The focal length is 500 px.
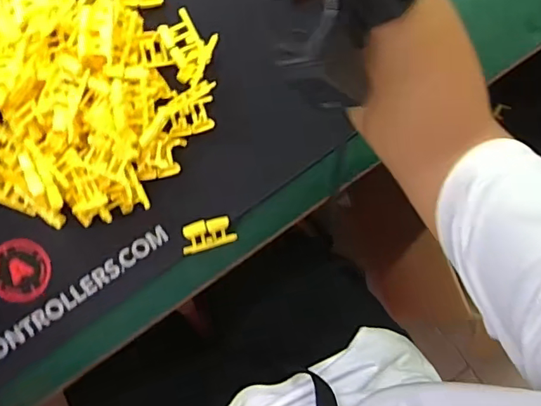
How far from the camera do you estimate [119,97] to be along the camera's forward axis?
1.210 feet

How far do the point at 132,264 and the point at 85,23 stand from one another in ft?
0.612

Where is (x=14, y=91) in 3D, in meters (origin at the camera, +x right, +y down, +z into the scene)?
(-0.182, -0.079, 0.362)

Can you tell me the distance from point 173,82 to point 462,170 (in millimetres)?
239

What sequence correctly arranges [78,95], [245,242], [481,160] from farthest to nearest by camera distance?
[245,242] > [78,95] > [481,160]

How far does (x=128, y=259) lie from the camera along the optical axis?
0.413 meters

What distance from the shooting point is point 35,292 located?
407 mm

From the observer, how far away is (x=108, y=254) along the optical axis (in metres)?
0.414

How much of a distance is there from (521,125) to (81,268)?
787 mm

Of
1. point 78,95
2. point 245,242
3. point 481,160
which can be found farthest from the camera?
point 245,242

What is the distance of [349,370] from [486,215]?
281 mm

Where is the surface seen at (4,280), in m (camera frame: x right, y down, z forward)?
(-0.213, 0.062, 0.407)

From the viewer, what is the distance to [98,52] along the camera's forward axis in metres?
0.369

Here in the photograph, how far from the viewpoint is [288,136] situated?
0.454m

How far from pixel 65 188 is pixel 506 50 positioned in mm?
419

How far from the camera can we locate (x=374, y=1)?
22.8 cm

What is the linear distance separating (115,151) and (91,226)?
0.219ft

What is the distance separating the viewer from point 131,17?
38.8 cm

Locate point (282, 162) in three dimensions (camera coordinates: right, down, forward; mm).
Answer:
(11, -37, 460)

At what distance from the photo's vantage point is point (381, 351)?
52.9 cm

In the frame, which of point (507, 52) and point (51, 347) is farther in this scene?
point (507, 52)

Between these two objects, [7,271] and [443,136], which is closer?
[443,136]

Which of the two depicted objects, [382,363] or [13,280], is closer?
[13,280]
